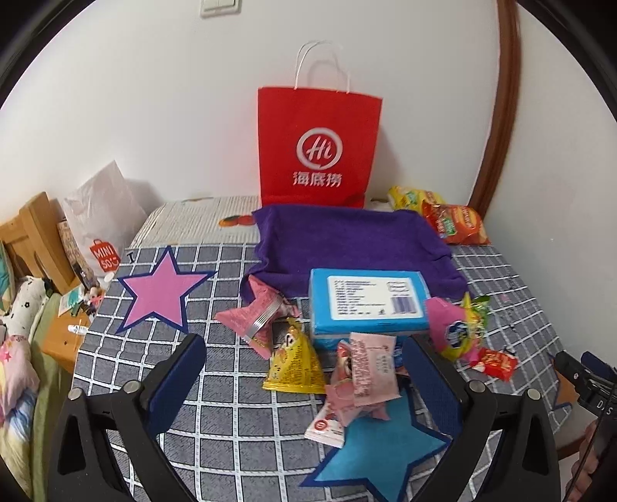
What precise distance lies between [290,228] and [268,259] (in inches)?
5.56

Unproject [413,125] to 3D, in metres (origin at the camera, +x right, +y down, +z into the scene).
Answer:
(0.282, -0.370, 0.487)

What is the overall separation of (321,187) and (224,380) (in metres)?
0.387

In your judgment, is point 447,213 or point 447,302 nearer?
point 447,302

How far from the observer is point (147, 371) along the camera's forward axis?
22.7 centimetres

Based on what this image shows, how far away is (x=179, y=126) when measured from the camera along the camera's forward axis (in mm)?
426

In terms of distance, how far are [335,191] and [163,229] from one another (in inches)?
14.89

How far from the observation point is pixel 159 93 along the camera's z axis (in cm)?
35.5

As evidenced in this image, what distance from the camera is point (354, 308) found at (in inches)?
10.29

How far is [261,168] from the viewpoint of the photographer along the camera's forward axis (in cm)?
42.4

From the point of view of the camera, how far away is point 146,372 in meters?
0.226

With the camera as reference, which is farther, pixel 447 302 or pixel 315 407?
pixel 447 302

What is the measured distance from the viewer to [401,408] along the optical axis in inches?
8.72

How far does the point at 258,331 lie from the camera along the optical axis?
0.258 metres

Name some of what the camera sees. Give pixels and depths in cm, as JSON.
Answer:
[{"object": "pink wrapped pack", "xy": [257, 315], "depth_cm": 25.5}, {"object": "red paper bag", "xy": [318, 149], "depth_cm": 40.1}, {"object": "checked tablecloth", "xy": [216, 386], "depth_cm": 23.3}, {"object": "purple towel", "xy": [347, 241], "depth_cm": 44.3}, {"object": "blue box", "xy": [368, 305], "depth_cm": 26.5}, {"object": "yellow triangular pack", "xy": [295, 365], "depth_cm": 23.0}]

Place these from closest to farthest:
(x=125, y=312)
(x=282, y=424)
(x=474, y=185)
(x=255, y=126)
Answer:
(x=282, y=424)
(x=125, y=312)
(x=255, y=126)
(x=474, y=185)

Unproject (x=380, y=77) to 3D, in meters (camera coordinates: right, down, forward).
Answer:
(0.177, -0.445, 0.399)

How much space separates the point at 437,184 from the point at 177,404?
2.540ft
